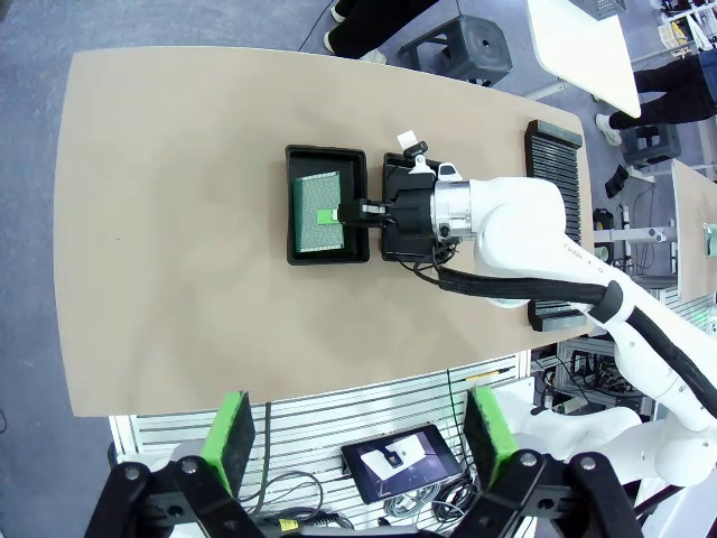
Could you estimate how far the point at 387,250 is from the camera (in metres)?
0.695

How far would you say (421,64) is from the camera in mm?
1715

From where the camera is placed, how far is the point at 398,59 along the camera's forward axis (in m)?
1.707

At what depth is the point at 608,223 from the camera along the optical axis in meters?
2.307

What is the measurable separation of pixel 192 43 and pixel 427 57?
1079 mm

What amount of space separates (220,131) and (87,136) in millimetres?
219

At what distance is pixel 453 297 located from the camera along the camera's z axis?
0.777 m

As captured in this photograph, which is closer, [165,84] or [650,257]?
[165,84]

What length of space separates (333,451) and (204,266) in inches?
19.80

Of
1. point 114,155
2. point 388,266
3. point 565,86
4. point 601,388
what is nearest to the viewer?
point 114,155

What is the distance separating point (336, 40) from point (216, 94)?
112.8 centimetres

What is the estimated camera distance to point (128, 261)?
54.0 cm

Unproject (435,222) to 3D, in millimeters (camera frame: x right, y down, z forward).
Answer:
(103, -70, 532)

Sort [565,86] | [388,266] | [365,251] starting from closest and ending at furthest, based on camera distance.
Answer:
[365,251] → [388,266] → [565,86]

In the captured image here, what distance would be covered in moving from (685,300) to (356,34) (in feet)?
5.790

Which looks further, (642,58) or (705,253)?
(642,58)

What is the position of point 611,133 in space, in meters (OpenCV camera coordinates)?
(1.826, -1.016, 2.391)

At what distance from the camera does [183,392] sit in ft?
1.893

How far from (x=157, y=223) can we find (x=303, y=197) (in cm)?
23.1

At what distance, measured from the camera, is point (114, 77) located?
51.0 cm

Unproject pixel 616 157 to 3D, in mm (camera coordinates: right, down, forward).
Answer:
(1941, -879, 2508)

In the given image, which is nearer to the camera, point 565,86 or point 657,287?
point 565,86

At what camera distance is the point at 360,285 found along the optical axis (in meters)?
0.696
